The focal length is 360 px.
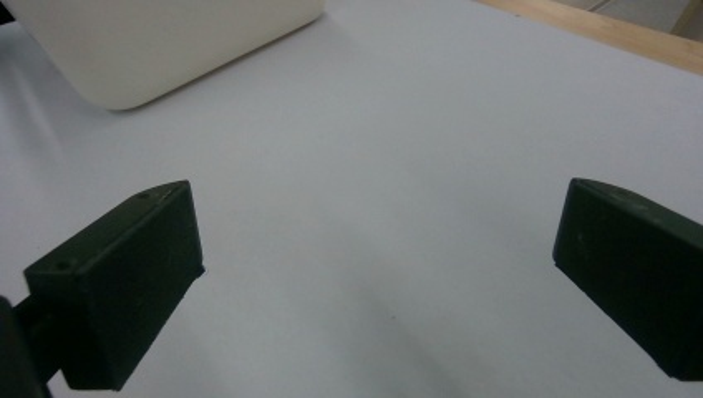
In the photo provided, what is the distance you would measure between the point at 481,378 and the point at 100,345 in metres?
0.142

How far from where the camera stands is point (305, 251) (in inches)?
7.69

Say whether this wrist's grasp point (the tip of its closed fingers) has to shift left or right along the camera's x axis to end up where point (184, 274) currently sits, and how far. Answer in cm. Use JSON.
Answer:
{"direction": "left", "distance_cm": 4.7}

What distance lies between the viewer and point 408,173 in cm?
22.7

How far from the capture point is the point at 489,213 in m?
0.203

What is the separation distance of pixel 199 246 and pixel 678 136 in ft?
0.954

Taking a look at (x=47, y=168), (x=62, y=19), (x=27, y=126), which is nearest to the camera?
(x=62, y=19)

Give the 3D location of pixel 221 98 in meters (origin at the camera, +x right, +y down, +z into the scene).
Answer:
(-0.105, -0.083, 0.294)

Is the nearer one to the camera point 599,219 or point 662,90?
point 599,219

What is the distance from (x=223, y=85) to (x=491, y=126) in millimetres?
219

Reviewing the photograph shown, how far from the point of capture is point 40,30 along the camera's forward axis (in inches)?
8.99

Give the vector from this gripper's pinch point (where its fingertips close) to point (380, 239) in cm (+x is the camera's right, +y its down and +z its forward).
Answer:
(0.8, 1.3, 8.4)

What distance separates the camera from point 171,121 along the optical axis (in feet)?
0.916

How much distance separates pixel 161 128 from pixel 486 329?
0.853ft

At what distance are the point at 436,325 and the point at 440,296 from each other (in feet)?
0.049

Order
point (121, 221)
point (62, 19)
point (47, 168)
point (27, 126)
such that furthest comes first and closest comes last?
point (27, 126)
point (47, 168)
point (62, 19)
point (121, 221)

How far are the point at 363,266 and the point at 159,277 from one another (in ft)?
0.406

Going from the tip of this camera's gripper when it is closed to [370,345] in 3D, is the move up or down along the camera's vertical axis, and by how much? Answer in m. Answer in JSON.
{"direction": "down", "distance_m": 0.058}

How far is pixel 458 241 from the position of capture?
193mm

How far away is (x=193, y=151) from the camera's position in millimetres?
255

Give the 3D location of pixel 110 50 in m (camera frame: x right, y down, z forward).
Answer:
(-0.167, -0.104, 0.248)

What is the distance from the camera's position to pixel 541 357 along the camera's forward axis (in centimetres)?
15.4

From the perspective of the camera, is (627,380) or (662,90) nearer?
(627,380)

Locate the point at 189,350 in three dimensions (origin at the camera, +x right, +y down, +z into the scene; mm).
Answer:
(-74, 70, 166)

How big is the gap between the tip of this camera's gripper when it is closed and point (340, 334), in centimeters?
7.7

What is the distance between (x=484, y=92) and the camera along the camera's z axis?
274 millimetres

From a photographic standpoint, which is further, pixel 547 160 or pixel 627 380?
pixel 547 160
